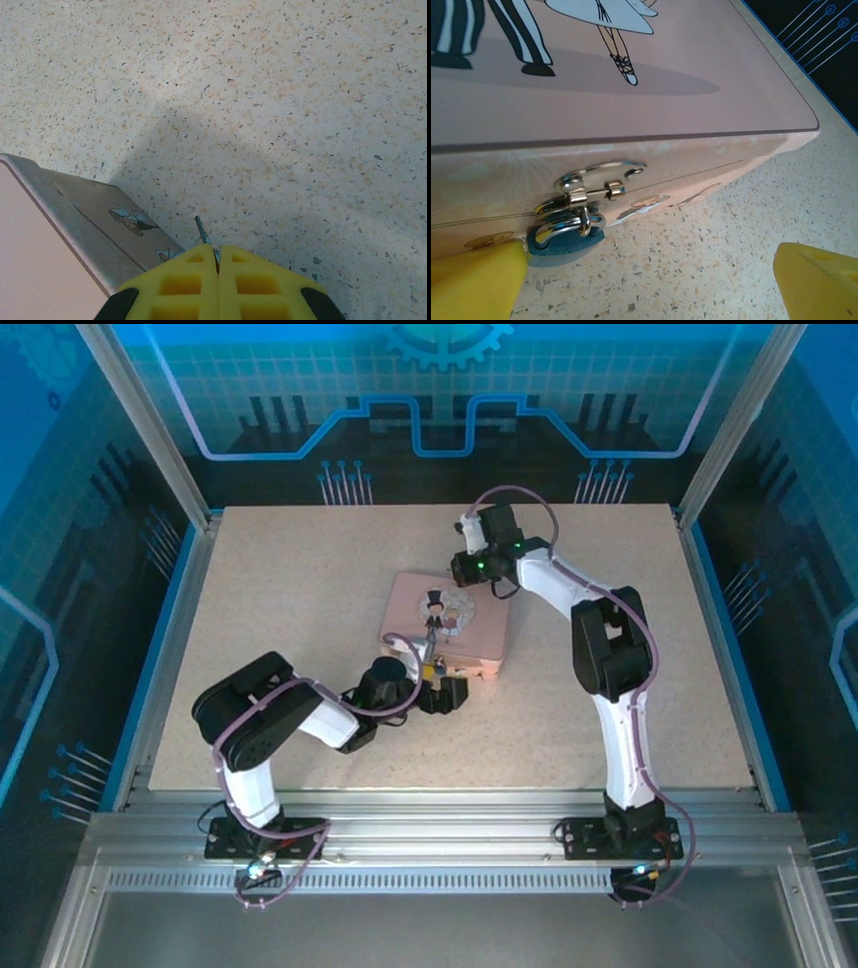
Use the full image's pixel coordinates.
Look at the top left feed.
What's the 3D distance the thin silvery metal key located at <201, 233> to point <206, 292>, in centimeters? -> 10.8 centimeters
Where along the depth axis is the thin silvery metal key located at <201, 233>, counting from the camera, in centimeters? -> 16.8 centimeters
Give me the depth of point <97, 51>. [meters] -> 0.242 meters
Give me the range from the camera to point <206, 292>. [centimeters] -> 6.2 centimeters
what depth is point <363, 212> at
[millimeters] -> 147 millimeters
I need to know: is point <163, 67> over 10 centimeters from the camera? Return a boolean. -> true
